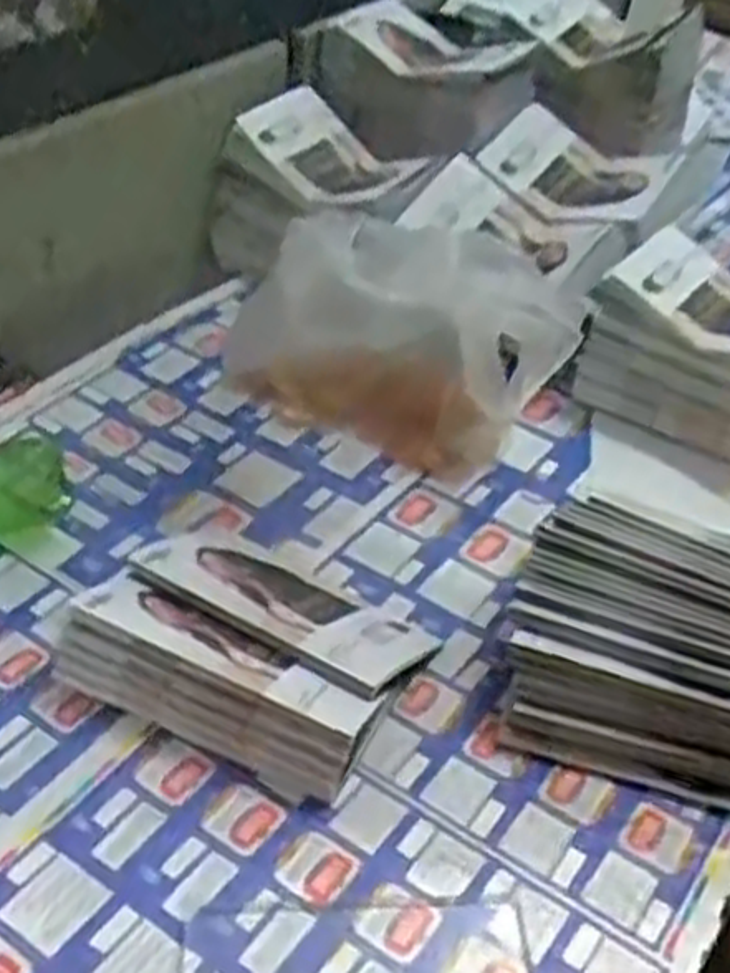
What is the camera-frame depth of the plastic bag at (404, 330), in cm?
79.4
